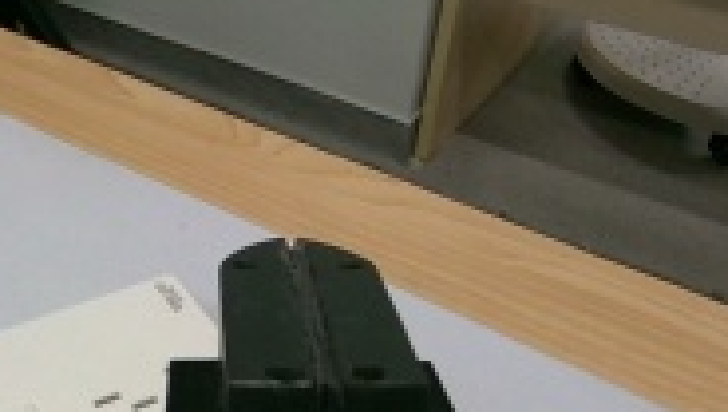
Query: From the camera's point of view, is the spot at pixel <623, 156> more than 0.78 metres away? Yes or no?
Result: yes
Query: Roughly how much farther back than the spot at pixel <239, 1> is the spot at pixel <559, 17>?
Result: 0.50 metres
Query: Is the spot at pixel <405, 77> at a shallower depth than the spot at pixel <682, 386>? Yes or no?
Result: no
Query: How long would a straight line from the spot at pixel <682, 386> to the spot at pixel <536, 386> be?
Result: 0.07 metres
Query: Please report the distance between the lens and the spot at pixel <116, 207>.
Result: 0.35 metres
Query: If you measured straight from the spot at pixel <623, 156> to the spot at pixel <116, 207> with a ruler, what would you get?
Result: 1.46 metres
